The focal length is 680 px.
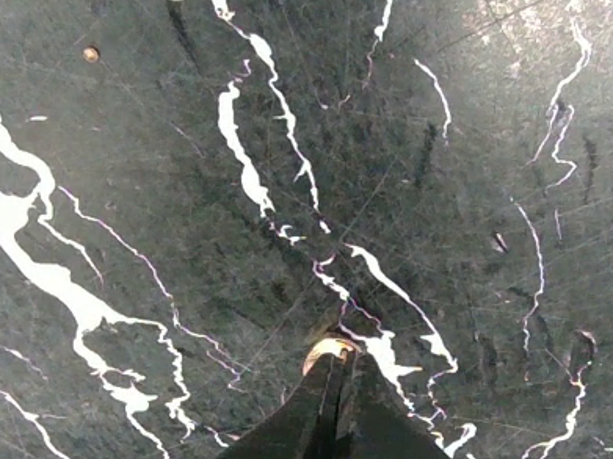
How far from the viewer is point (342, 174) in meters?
0.134

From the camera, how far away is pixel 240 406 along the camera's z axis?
173 mm

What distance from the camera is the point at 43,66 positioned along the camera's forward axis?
0.128 meters

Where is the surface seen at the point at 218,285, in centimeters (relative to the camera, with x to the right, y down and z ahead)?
(-1.9, 1.3, 15.2)

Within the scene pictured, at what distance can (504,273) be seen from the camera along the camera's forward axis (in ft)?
0.472

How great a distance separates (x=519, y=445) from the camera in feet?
0.571

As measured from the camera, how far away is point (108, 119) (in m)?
0.132

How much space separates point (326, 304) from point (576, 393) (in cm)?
6.8

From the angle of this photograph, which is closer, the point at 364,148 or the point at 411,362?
the point at 364,148

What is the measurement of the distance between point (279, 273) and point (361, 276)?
18 millimetres

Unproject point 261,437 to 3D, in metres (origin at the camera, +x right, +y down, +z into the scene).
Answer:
(-0.006, 0.030, 0.095)

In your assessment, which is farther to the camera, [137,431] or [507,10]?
[137,431]

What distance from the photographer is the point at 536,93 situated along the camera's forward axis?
0.121 m

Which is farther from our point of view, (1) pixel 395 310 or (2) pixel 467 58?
(1) pixel 395 310

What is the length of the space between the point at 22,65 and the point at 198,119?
0.103 feet

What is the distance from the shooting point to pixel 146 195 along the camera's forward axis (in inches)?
5.54

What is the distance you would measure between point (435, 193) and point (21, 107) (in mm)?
79

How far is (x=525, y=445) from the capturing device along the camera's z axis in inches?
6.84

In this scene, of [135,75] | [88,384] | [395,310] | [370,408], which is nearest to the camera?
[370,408]

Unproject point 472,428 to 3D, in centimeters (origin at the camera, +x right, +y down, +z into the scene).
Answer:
(4.4, 5.2, 17.1)

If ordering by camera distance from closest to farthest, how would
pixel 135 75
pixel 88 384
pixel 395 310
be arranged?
1. pixel 135 75
2. pixel 395 310
3. pixel 88 384

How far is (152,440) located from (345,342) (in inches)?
2.52

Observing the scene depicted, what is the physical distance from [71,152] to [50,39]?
2.1cm
